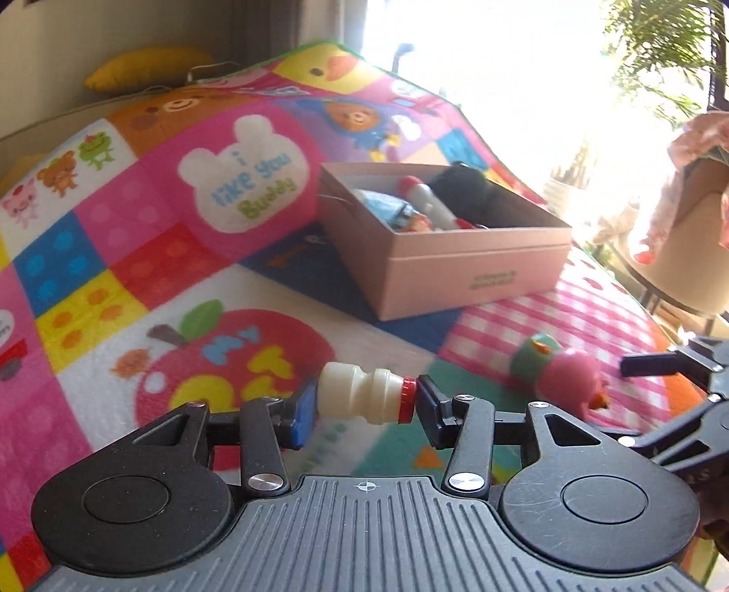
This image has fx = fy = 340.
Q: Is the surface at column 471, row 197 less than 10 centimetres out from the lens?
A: No.
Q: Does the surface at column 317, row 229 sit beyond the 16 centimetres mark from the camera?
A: Yes.
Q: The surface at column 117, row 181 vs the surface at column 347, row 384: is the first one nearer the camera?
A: No.
